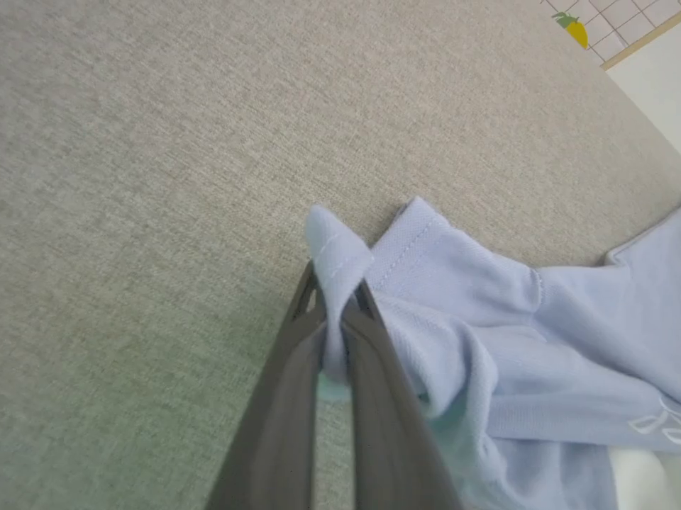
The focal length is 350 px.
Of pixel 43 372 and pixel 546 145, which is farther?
pixel 546 145

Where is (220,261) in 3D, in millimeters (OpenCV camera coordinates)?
(-41, 2, 115)

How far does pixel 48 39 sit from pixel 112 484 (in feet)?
0.462

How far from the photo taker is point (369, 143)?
0.486 ft

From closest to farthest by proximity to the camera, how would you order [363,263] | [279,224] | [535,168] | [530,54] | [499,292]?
[363,263] → [279,224] → [499,292] → [535,168] → [530,54]

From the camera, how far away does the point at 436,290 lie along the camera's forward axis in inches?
5.52

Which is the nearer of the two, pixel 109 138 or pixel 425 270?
pixel 109 138

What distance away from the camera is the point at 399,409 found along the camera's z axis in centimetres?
6.2

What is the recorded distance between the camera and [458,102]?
0.180m

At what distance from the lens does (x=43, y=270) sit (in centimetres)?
9.4

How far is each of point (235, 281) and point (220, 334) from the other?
18 mm

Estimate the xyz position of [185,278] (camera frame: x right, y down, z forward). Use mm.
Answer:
(-50, 7, 109)

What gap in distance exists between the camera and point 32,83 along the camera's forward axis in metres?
0.097

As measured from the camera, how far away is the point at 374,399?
65mm

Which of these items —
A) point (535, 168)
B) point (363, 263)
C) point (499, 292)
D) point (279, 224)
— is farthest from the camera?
point (535, 168)

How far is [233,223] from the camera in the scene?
11.8 cm

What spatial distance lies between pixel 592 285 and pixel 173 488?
203 millimetres

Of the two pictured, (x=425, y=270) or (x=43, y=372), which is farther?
(x=425, y=270)

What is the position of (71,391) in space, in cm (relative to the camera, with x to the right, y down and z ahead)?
(-7.7, 3.9, 9.4)

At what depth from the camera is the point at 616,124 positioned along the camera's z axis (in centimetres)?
27.6

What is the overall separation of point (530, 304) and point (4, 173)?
0.197 m

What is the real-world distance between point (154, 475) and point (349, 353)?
3.02 inches

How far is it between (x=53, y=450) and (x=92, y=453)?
10mm
